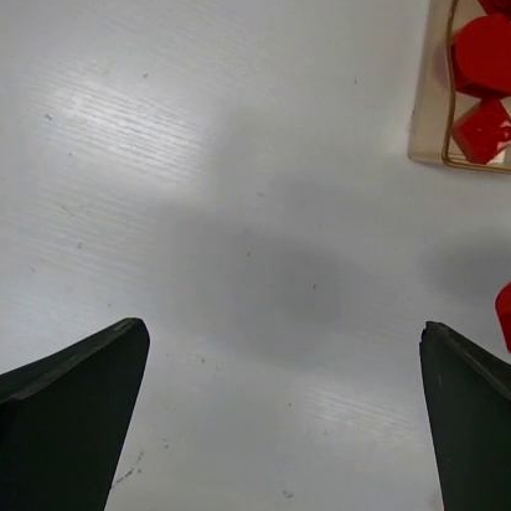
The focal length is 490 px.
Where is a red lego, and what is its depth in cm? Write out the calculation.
Location: (486, 130)
Edge pixels: (470, 113), (500, 152)
Span in pixels = √((500 - 470)² + (152 - 113)²) = 49 px
True span ≈ 3.3 cm
Depth = focal length · true span / span in pixels = 490 · 3.3 / 49 = 33.0 cm
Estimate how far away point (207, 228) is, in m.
0.325
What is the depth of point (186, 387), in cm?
35.0
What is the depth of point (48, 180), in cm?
30.4
